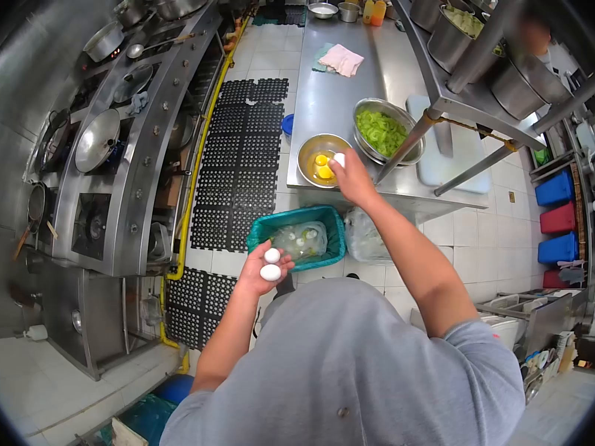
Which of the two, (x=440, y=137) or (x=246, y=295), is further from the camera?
(x=440, y=137)

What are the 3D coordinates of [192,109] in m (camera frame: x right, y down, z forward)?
(-0.747, -0.807, 1.360)

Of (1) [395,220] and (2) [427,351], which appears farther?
(1) [395,220]

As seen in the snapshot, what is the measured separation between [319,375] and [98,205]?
109.7 centimetres

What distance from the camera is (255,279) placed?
1.768 ft

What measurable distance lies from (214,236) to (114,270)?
0.814 meters

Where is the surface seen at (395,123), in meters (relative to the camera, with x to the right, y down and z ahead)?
(0.322, -0.325, 0.646)

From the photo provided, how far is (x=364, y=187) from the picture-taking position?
1.567 feet

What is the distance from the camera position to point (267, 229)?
1173 mm

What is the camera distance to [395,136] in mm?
638

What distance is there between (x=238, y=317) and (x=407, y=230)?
0.393 m

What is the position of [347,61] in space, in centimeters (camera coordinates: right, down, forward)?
(21.0, -65.8, 74.9)

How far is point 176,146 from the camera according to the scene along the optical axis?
4.490ft

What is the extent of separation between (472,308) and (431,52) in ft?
1.307

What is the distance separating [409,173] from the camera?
688 mm

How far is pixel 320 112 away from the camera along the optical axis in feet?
2.368

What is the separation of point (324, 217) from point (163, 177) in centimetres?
101.9

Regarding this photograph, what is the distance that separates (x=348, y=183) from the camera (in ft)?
1.622

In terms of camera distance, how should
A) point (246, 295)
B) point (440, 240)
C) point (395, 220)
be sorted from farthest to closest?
point (440, 240) → point (246, 295) → point (395, 220)

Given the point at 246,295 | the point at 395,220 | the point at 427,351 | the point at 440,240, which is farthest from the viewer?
the point at 440,240

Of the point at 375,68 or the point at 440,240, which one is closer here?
the point at 375,68

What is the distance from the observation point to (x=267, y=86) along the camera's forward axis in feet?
5.422

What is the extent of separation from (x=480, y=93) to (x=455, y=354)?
1.269 feet
